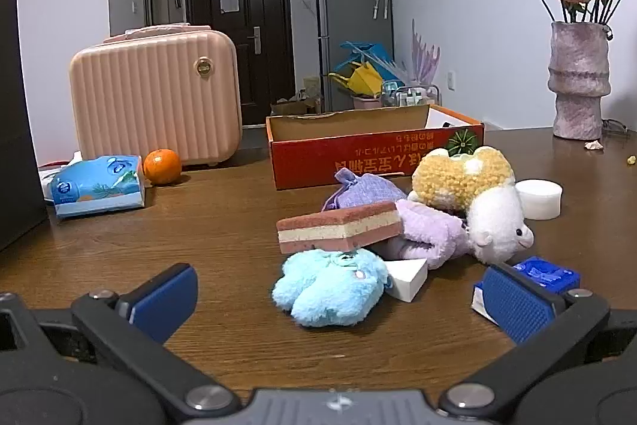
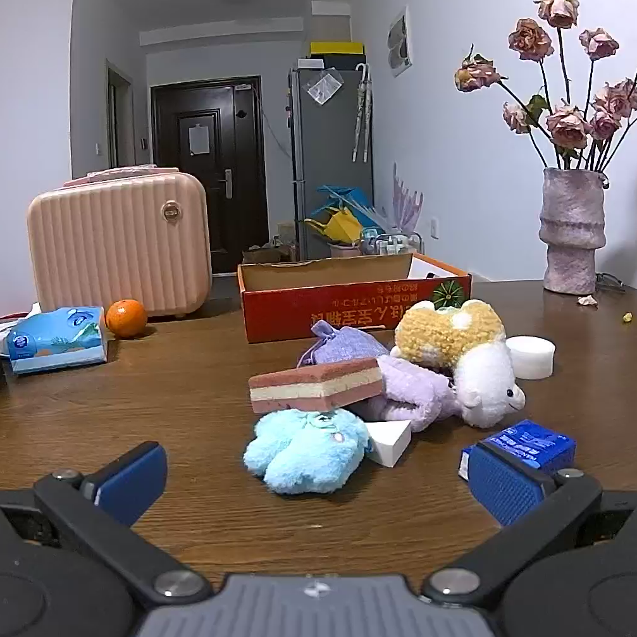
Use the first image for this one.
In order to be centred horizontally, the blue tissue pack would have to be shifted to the right.
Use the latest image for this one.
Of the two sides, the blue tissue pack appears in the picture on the right.
